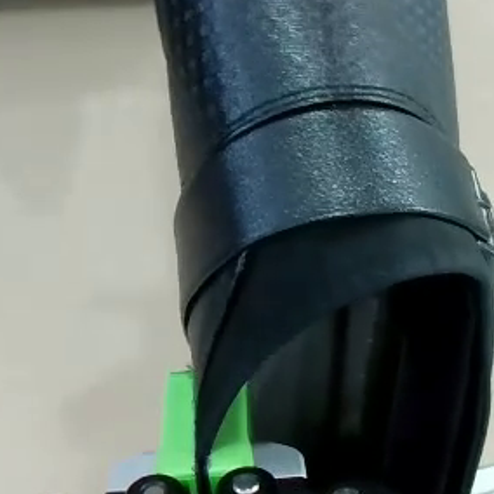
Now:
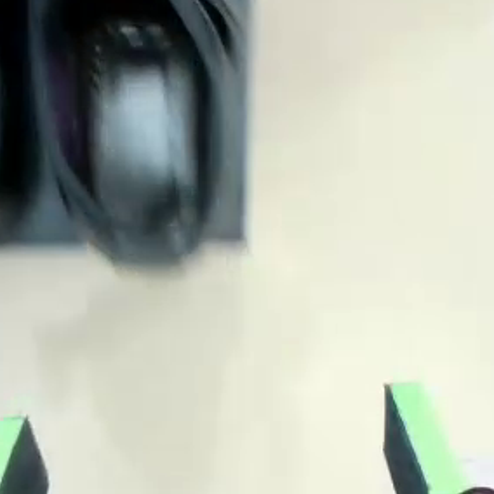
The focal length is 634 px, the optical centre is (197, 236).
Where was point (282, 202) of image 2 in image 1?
out of view
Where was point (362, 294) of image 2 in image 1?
hidden
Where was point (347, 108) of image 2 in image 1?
out of view
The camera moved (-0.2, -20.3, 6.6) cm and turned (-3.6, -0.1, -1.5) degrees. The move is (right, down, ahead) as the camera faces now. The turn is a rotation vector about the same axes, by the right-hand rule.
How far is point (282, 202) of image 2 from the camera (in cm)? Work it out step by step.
Match in image 1: out of view, so can't triangulate
Depth by eye ~ 38.3 cm
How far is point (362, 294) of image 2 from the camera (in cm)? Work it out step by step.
Match in image 1: hidden, so can't triangulate
Depth by eye ~ 38.5 cm
